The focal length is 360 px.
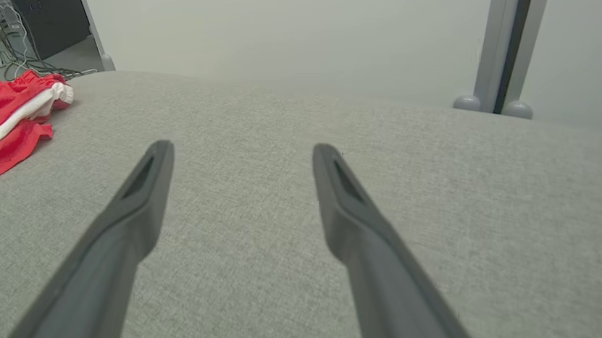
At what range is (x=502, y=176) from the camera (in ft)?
0.87

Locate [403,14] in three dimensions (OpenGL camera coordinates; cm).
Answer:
(16.5, 25.3, -58.2)

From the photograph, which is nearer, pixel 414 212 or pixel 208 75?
pixel 414 212

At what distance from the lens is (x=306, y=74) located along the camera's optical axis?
2.383 ft

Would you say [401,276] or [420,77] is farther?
[420,77]

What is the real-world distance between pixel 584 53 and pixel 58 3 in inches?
88.00

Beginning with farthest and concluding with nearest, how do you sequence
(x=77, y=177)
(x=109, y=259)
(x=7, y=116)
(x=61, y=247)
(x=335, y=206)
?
(x=7, y=116) > (x=77, y=177) > (x=61, y=247) > (x=335, y=206) > (x=109, y=259)

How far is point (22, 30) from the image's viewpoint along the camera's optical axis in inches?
60.26

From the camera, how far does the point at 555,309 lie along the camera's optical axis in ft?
0.61

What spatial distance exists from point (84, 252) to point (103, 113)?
38.5 cm

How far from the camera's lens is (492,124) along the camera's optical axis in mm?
336

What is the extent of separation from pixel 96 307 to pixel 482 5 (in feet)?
2.03

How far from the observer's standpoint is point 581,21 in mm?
497

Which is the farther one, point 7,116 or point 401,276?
point 7,116

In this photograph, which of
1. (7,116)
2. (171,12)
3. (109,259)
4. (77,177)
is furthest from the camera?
(171,12)

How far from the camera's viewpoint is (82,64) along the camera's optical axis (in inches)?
62.73

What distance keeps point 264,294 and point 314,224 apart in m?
0.06

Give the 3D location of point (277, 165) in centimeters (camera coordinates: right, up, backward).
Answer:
(-2.0, 0.3, -28.1)

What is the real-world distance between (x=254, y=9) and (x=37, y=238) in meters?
0.59

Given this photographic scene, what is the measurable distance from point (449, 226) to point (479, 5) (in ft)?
1.46

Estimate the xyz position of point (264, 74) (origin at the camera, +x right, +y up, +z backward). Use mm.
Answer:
(-81, 211, -771)

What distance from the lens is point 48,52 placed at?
1731mm

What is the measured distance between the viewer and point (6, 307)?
7.56 inches
